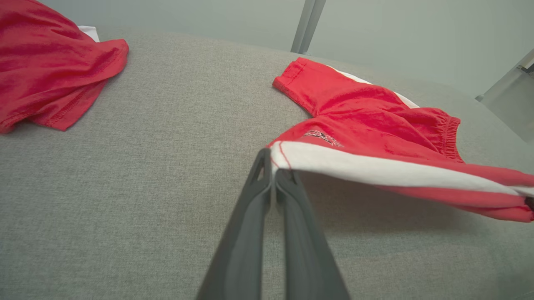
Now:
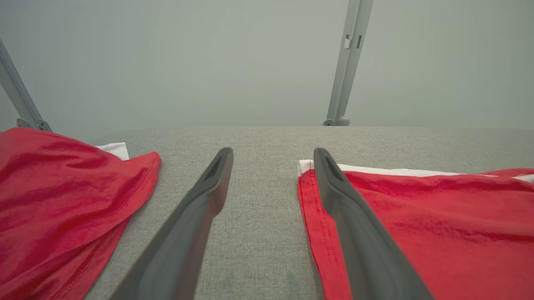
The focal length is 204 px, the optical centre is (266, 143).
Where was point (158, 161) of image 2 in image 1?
[126, 47]
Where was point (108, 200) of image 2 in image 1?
[88, 64]
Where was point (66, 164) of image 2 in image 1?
[51, 29]
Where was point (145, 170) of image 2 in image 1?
[116, 49]
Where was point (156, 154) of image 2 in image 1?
[124, 42]
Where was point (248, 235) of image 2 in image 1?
[198, 102]
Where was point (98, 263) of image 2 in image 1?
[85, 103]
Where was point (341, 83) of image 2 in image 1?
[307, 16]
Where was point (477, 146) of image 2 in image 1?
[391, 82]
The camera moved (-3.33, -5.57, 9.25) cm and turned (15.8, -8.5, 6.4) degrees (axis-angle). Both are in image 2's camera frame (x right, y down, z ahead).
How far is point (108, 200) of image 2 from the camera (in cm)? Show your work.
Same point in image 1: (88, 64)
Lens distortion: too large to triangulate
Depth ≈ 19.1 cm
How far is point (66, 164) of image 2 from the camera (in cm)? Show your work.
Same point in image 1: (51, 29)
Lens distortion: too large to triangulate
Depth ≈ 18.1 cm
